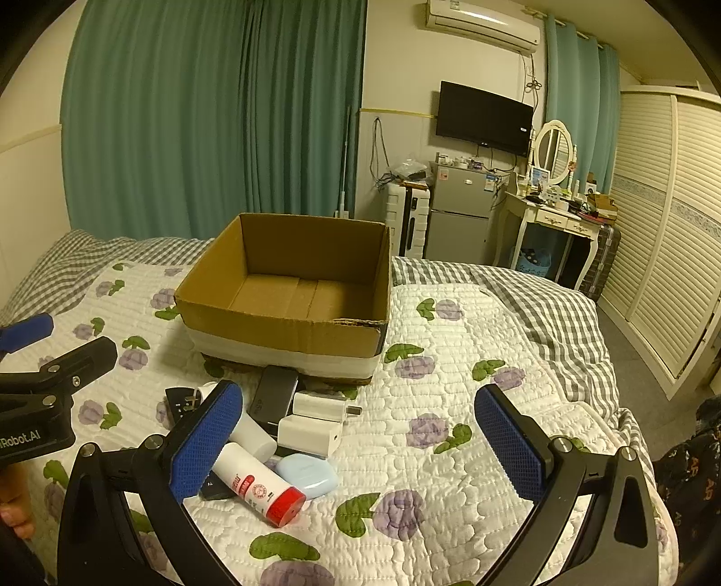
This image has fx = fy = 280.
**is the pale blue case at 309,473 behind the dressing table at 550,220 depth-wise**
Nope

**Can you tell how far the fridge at 460,225 is from the camera? Reply in plain English.**
About 169.6 cm from the camera.

**I want to know how far the dark charger brick at 275,397 is from the camera. Reply in plain English.**
Close to 26.6 cm.

